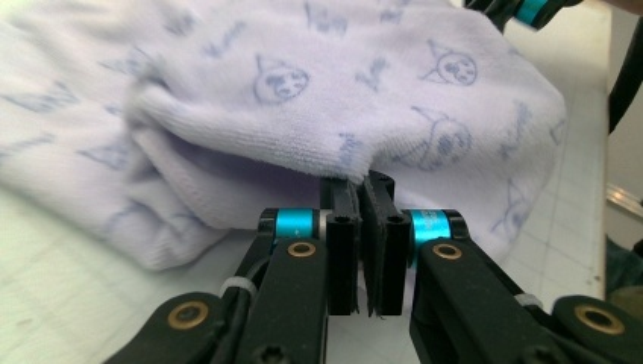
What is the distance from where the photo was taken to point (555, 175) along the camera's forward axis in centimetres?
21.0

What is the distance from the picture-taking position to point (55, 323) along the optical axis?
120mm

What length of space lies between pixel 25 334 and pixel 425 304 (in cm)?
13.8

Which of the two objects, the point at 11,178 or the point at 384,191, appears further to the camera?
the point at 11,178

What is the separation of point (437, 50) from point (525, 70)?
36mm

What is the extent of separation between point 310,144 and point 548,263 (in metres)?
0.148

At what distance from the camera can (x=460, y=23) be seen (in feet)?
0.493

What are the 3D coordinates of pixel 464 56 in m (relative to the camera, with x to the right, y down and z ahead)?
(0.061, -0.053, 0.140)

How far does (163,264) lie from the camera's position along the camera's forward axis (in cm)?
13.5

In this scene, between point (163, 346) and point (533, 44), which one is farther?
point (533, 44)

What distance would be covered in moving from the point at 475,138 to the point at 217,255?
0.366 feet

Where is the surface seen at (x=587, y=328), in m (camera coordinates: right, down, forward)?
(0.043, 0.024, 0.053)

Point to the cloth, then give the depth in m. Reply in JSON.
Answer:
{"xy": [304, 84], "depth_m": 0.122}

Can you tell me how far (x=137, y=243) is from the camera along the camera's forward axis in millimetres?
141

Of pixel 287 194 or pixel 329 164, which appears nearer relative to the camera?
pixel 329 164

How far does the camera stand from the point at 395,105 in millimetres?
122

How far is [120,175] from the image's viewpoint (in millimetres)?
160

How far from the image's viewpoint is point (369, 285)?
86 mm
